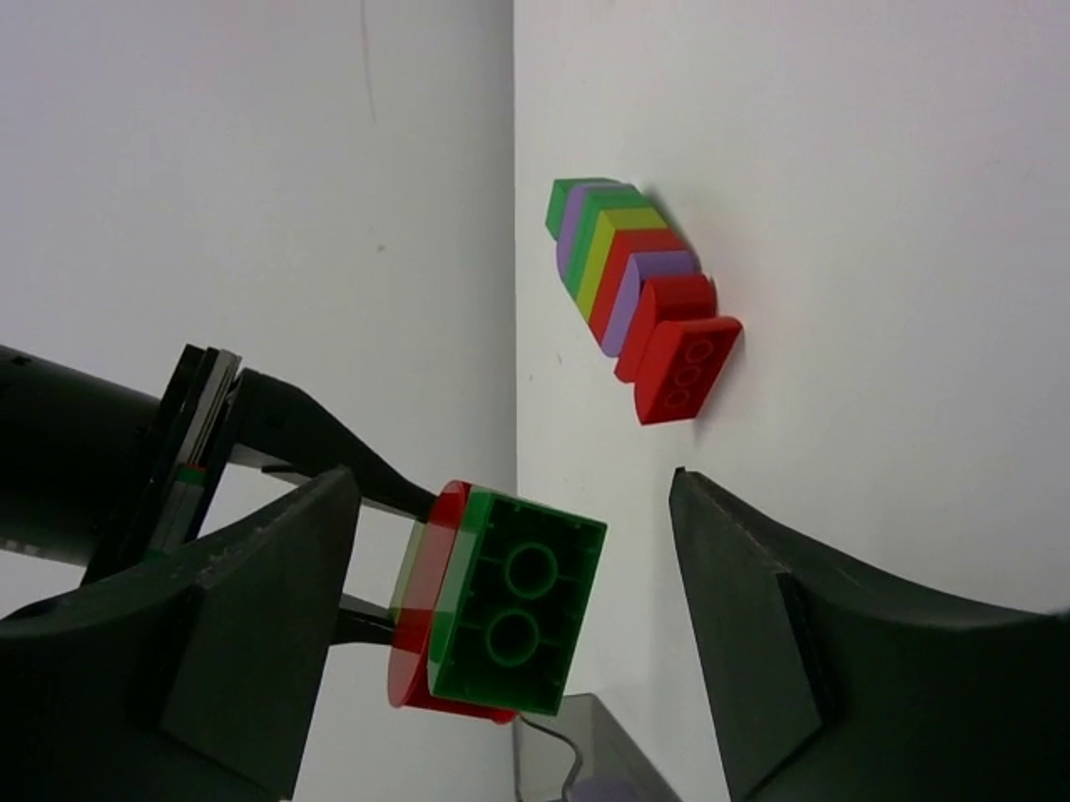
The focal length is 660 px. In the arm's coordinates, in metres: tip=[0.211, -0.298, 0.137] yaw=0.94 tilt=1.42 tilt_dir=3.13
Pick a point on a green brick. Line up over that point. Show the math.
Green brick: at (510, 609)
Where the gripper would land: (974, 471)
Gap right in the picture ≈ 0.001 m
Gap up in the picture ≈ -0.028 m
Picture right, in the arm's axes = (cos(yaw), sin(yaw)) = (cos(0.94), sin(0.94)) = (0.590, 0.808)
Picture up, in the arm's axes = (-sin(yaw), cos(yaw)) = (-0.808, 0.590)
Move = gap right × picture right + gap up × picture up = 0.001 × (0.590, 0.808) + (-0.028) × (-0.808, 0.590) = (0.023, -0.016) m
New position = tip + move = (0.211, -0.298) + (0.023, -0.016) = (0.234, -0.314) m
Length of the move = √(0.023² + (-0.016)²) = 0.028 m
Lined up already (within 0.02 m)? 0.028 ≥ 0.02, so no
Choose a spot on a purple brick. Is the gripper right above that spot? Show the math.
Purple brick: at (666, 263)
Where the gripper would land: (974, 471)
Gap right in the picture ≈ -0.138 m
Gap up in the picture ≈ 0.095 m
Picture right, in the arm's axes = (cos(yaw), sin(yaw)) = (cos(0.94), sin(0.94)) = (0.590, 0.808)
Picture up, in the arm's axes = (-sin(yaw), cos(yaw)) = (-0.808, 0.590)
Move = gap right × picture right + gap up × picture up = -0.138 × (0.590, 0.808) + 0.095 × (-0.808, 0.590) = (-0.158, -0.055) m
New position = tip + move = (0.211, -0.298) + (-0.158, -0.055) = (0.053, -0.353) m
Length of the move = √((-0.158)² + (-0.055)²) = 0.167 m
Lined up (within 0.02 m)? 0.167 ≥ 0.02, so no
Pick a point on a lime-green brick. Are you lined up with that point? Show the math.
Lime-green brick: at (559, 192)
Where the gripper would land: (974, 471)
Gap right in the picture ≈ -0.209 m
Gap up in the picture ≈ 0.153 m
Picture right, in the arm's axes = (cos(yaw), sin(yaw)) = (cos(0.94), sin(0.94)) = (0.590, 0.808)
Picture up, in the arm's axes = (-sin(yaw), cos(yaw)) = (-0.808, 0.590)
Move = gap right × picture right + gap up × picture up = -0.209 × (0.590, 0.808) + 0.153 × (-0.808, 0.590) = (-0.247, -0.079) m
New position = tip + move = (0.211, -0.298) + (-0.247, -0.079) = (-0.036, -0.377) m
Length of the move = √((-0.247)² + (-0.079)²) = 0.259 m
Lined up (within 0.02 m)? 0.259 ≥ 0.02, so no
